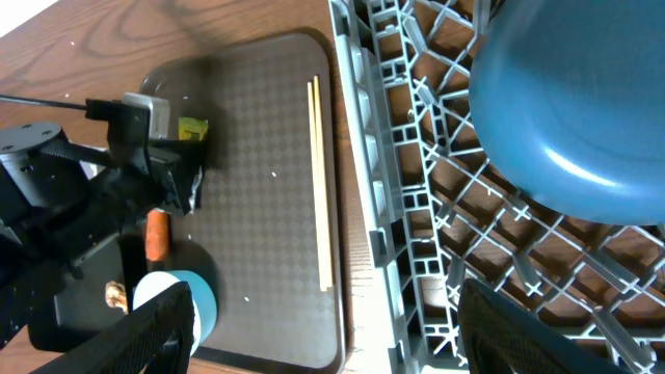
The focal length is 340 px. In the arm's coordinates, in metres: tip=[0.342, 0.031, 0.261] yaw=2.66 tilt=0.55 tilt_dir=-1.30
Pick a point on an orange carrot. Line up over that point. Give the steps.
Orange carrot: pixel (156, 234)
Going straight down, the gripper lands at: (432, 213)
Gap right in the picture ~ -0.369 m
Gap up in the picture ~ -0.046 m
Picture right, in the arm's axes = (cos(yaw), sin(yaw)) = (cos(2.66), sin(2.66)) = (-0.886, 0.463)
Picture up, in the arm's axes = (-sin(yaw), cos(yaw)) = (-0.463, -0.886)
Move = gap right * picture right + gap up * picture up = -0.369 * (-0.886, 0.463) + (-0.046) * (-0.463, -0.886) = (0.348, -0.130) m
Goal = tip + move = (0.342, 0.031) + (0.348, -0.130) = (0.690, -0.099) m
Length of the move = sqrt(0.348**2 + (-0.130)**2) = 0.371 m
Already lined up (within 0.02 m)? 0.371 >= 0.02, so no
